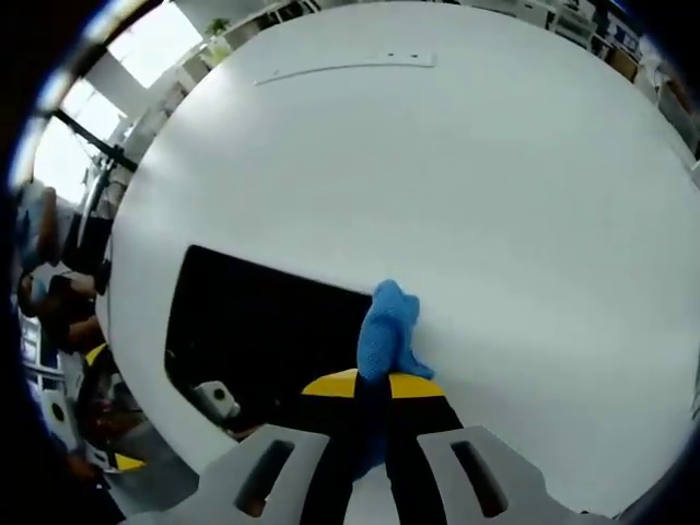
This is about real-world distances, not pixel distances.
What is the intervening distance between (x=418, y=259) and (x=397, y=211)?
0.04 metres

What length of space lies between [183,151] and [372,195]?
0.38 meters

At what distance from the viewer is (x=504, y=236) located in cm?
14.1

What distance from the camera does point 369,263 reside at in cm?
15.7

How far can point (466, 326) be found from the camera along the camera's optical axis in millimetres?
134

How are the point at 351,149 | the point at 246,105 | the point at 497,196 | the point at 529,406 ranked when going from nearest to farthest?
the point at 529,406 → the point at 497,196 → the point at 351,149 → the point at 246,105

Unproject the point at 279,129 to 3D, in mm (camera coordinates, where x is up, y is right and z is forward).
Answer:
(157, -95, 217)

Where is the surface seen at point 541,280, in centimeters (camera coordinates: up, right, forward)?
(-0.9, 12.7, 12.8)

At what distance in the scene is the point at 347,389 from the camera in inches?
3.30

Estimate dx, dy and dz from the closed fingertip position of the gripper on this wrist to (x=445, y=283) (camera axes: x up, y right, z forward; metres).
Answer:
(0.045, 0.042, 0.015)

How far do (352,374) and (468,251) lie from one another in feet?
0.35

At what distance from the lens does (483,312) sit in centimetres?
13.3

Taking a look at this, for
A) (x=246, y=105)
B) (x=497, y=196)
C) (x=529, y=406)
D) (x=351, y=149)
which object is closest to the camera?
(x=529, y=406)

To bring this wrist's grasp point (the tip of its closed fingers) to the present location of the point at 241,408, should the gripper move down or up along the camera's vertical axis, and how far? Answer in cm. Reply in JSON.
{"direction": "down", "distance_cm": 6.1}

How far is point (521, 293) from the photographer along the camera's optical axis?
0.426 ft

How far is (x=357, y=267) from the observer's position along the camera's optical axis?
0.16m

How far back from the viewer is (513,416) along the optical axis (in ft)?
0.36

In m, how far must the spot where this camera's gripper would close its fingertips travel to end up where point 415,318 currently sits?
0.03

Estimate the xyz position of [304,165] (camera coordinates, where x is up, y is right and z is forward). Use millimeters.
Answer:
(93, -53, 192)

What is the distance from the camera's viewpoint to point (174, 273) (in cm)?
20.4

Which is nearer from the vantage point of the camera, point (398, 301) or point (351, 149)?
point (398, 301)

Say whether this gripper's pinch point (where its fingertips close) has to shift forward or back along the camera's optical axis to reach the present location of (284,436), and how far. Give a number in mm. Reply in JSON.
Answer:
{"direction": "back", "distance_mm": 76}

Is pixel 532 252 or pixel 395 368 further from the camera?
pixel 532 252

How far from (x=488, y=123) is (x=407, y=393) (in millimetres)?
230

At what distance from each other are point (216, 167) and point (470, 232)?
0.29 metres

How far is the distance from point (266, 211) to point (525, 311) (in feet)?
0.72
